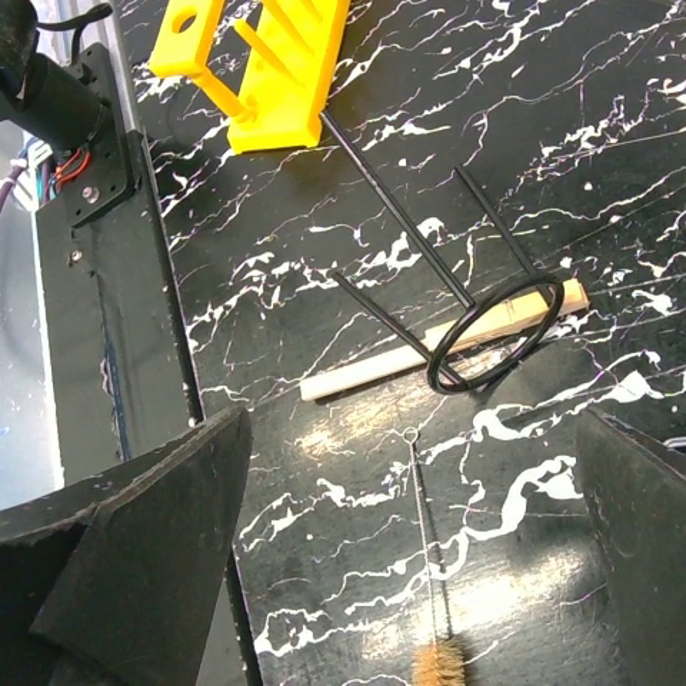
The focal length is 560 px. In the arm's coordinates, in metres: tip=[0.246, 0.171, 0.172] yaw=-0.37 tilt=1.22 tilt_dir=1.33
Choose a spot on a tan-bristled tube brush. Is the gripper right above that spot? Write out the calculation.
Tan-bristled tube brush: pixel (438, 660)
Spot straight below the gripper: (518, 478)
Gap right in the picture ≈ -0.042 m
Gap up in the picture ≈ -0.087 m
Picture right, in the arm's axes = (cos(yaw), sin(yaw)) = (cos(-0.37), sin(-0.37)) = (0.932, -0.362)
Picture up, in the arm's axes = (-sin(yaw), cos(yaw)) = (0.362, 0.932)
Move = gap right · picture right + gap up · picture up = -0.042 · (0.932, -0.362) + (-0.087) · (0.362, 0.932) = (-0.071, -0.066) m
New position = tip + move = (0.246, 0.171) + (-0.071, -0.066) = (0.175, 0.105) m
Length of the move = √((-0.071)² + (-0.066)²) = 0.097 m
Lined up (within 0.02 m)? 0.097 ≥ 0.02, so no
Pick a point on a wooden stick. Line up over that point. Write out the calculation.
Wooden stick: pixel (520, 313)
Spot straight below the gripper: (518, 478)
Gap right in the picture ≈ 0.010 m
Gap up in the picture ≈ 0.085 m
Picture right, in the arm's axes = (cos(yaw), sin(yaw)) = (cos(-0.37), sin(-0.37)) = (0.932, -0.362)
Picture up, in the arm's axes = (-sin(yaw), cos(yaw)) = (0.362, 0.932)
Move = gap right · picture right + gap up · picture up = 0.010 · (0.932, -0.362) + 0.085 · (0.362, 0.932) = (0.040, 0.076) m
New position = tip + move = (0.246, 0.171) + (0.040, 0.076) = (0.286, 0.247) m
Length of the move = √(0.040² + 0.076²) = 0.086 m
Lined up already (within 0.02 m)? 0.086 ≥ 0.02, so no
